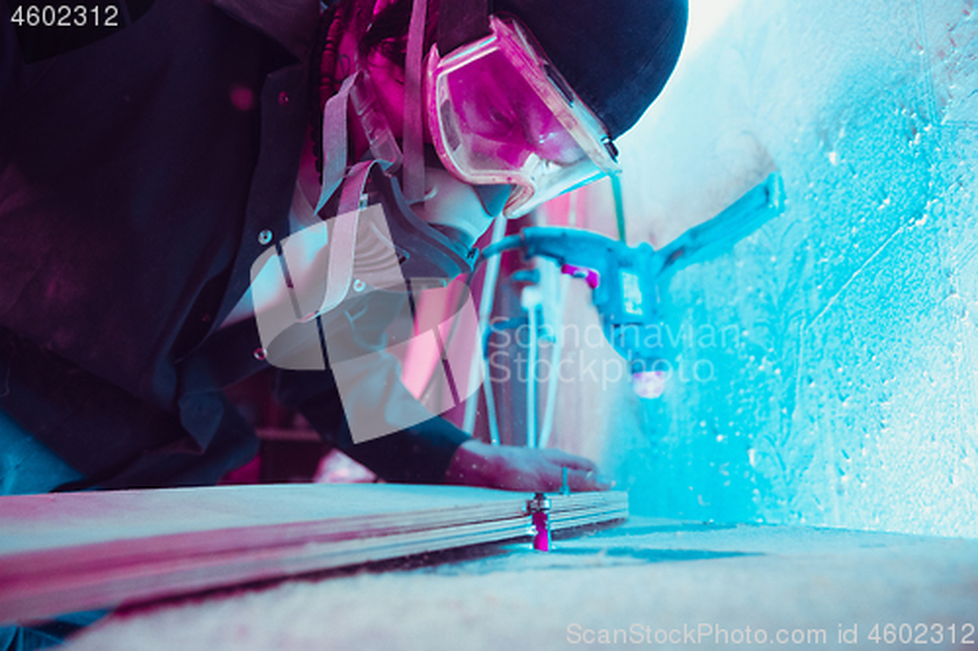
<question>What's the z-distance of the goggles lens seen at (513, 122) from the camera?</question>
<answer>16.6 inches.</answer>
